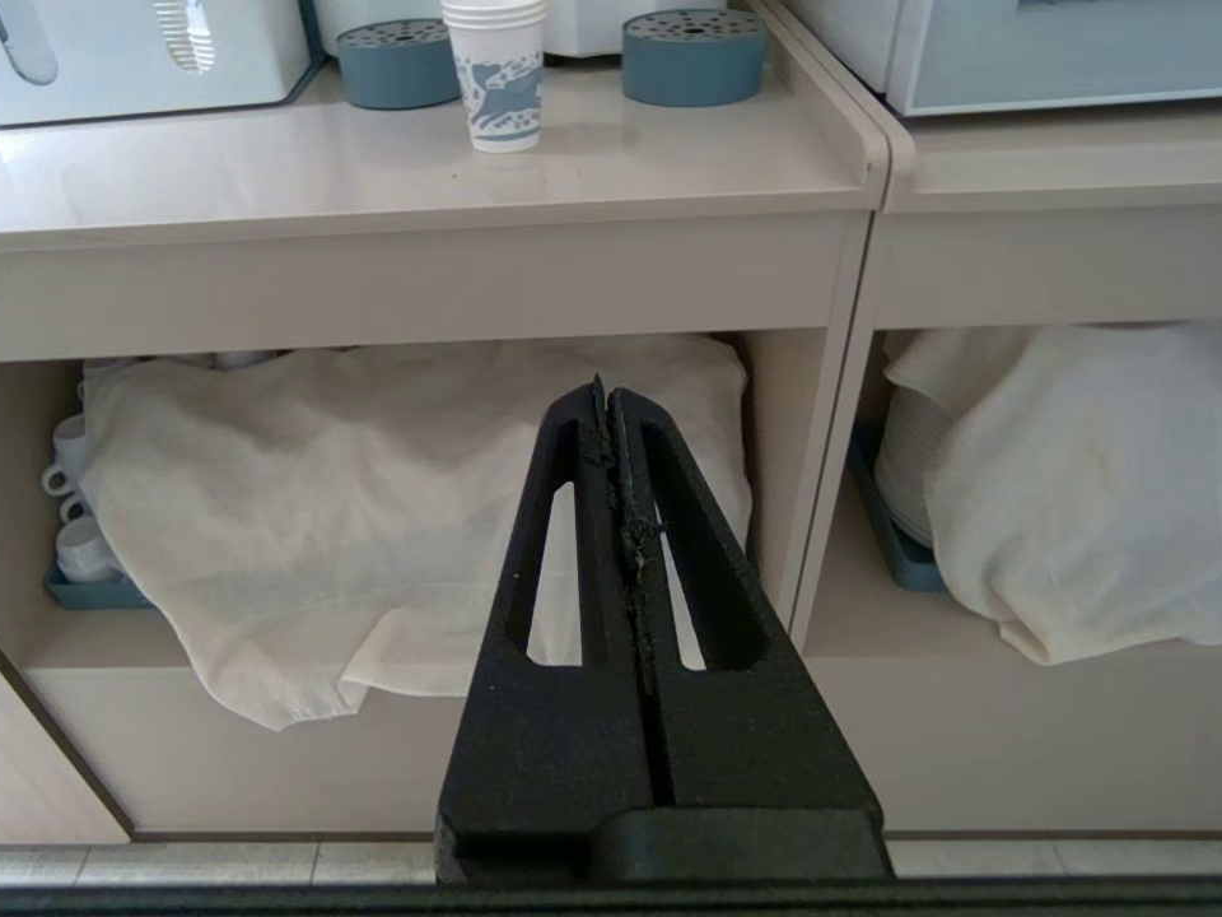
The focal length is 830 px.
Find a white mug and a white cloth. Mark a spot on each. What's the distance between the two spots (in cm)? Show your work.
White mug: at (89, 564), depth ≈ 91.8 cm
White cloth: at (304, 479), depth ≈ 84.1 cm
Difference across the image ≈ 28.0 cm
Depth difference = 91.8 − 84.1 = 7.7 cm
Straight-line distance = √(difference across the image² + depth difference²) = √(28.0² + 7.7²) = 29.0 cm
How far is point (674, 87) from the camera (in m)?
0.67
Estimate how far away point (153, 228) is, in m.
0.55
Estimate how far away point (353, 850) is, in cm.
109.6
